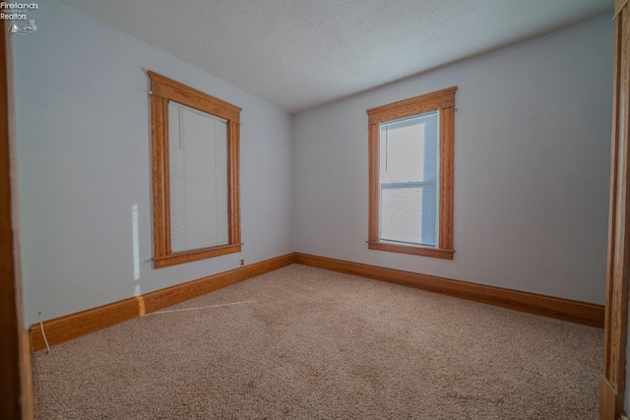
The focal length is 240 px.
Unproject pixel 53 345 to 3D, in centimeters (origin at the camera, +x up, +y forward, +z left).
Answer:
(-103, 179, 198)

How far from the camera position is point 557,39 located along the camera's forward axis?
2182 millimetres

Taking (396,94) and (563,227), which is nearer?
(563,227)

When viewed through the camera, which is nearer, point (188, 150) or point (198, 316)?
point (198, 316)

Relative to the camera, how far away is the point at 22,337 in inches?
16.4

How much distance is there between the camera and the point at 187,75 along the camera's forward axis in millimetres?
2689

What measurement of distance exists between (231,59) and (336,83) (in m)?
1.31

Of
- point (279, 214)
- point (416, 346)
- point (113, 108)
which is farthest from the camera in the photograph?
point (279, 214)

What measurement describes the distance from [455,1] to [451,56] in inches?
31.9

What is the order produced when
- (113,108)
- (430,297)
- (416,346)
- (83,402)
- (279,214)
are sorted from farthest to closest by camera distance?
(279,214) → (430,297) → (113,108) → (416,346) → (83,402)

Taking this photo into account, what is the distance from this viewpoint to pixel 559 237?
2213 millimetres

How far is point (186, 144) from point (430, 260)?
3.21m

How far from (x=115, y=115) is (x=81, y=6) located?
32.3 inches

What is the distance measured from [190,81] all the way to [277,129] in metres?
1.44

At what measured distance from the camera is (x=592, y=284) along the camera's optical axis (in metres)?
2.08

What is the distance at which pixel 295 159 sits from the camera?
13.8 ft

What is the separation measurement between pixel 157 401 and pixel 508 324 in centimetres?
269

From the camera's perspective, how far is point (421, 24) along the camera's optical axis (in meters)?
2.09

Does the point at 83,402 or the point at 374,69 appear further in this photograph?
the point at 374,69

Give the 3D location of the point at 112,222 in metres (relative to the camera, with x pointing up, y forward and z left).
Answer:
(-0.12, 2.14, 1.83)

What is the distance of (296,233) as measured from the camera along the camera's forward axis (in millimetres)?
4258

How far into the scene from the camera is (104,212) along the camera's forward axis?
6.86ft

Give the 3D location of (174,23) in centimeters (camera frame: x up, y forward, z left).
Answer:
(164, 208, 123)
